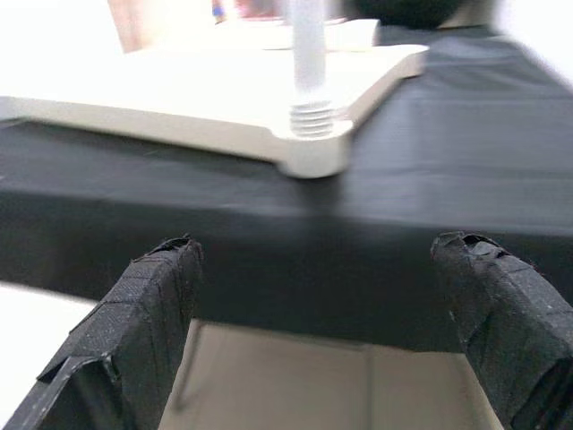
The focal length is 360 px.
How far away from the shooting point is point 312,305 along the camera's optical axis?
260mm

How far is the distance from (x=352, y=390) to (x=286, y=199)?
756 millimetres

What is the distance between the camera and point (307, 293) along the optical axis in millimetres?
257

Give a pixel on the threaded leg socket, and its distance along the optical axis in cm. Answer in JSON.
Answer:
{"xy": [313, 116], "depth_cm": 26.0}

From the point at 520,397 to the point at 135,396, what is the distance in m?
0.071

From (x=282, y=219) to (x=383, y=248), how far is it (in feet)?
0.225

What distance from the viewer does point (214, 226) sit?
0.258 m

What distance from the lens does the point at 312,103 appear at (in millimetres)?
256

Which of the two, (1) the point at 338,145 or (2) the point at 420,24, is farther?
(2) the point at 420,24

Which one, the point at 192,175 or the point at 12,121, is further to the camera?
the point at 12,121

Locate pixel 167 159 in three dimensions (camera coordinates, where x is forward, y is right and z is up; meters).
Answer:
(0.322, -0.108, 0.046)

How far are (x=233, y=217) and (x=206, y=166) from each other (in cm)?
7.4

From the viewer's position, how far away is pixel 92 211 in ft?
0.930

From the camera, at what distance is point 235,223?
0.833ft

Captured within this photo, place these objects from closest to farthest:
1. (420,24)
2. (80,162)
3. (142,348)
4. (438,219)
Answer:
(142,348) → (438,219) → (80,162) → (420,24)

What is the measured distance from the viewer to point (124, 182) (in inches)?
11.46

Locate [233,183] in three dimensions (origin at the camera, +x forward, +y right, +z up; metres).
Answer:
(0.281, -0.044, 0.022)

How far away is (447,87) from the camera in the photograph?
477mm
